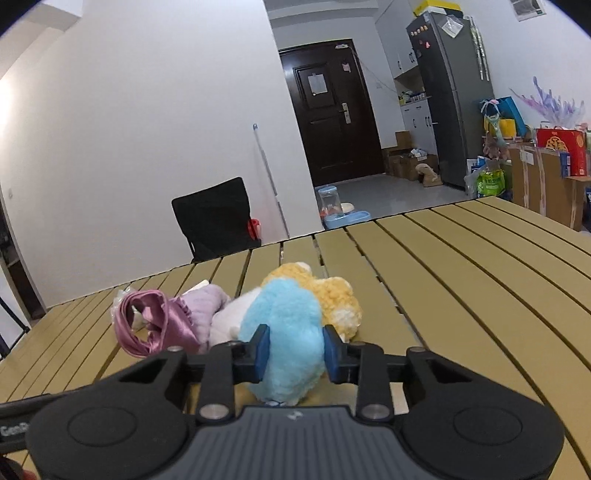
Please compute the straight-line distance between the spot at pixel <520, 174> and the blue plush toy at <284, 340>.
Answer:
About 2.00 metres.
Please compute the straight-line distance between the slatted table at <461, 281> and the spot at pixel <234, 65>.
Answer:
About 1.70 metres.
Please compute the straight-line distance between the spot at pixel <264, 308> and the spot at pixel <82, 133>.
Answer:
About 2.18 metres.
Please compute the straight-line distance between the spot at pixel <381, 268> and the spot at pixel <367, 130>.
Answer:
About 3.86 metres.
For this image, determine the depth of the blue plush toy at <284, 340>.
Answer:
About 0.12 metres.
